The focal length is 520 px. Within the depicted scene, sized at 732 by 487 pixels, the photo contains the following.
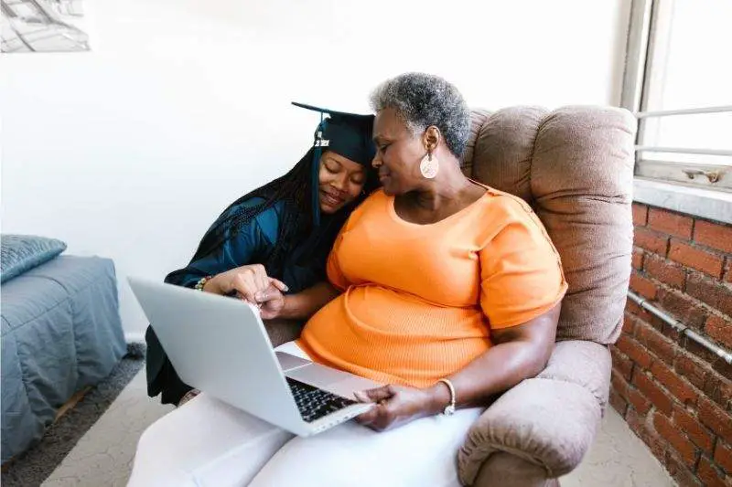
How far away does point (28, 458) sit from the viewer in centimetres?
158

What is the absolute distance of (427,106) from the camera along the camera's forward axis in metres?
1.18

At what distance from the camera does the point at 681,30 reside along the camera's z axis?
68.9 inches

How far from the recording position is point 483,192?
1204mm

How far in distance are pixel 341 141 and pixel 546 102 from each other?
2.98ft

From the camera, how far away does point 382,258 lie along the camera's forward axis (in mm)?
1169

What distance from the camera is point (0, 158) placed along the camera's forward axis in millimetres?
2004

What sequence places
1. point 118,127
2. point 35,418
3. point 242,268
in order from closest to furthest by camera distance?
point 242,268
point 35,418
point 118,127

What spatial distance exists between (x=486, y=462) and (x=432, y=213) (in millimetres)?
560

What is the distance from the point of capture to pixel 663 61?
1787mm

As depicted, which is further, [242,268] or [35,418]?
[35,418]

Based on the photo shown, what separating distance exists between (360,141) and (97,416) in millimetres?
1355

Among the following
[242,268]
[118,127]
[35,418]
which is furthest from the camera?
[118,127]

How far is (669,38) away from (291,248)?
1490mm

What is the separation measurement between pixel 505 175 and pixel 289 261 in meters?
0.60

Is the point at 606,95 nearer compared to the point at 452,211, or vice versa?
the point at 452,211

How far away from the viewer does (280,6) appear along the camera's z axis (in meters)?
1.82

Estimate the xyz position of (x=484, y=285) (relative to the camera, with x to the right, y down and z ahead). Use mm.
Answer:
(247, 88, 1076)

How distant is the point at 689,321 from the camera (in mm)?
1426

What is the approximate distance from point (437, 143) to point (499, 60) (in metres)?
0.80

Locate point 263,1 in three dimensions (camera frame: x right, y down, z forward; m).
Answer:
(-0.36, -0.85, 1.82)

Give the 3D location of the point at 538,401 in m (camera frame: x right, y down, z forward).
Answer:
(0.29, 0.27, 0.87)
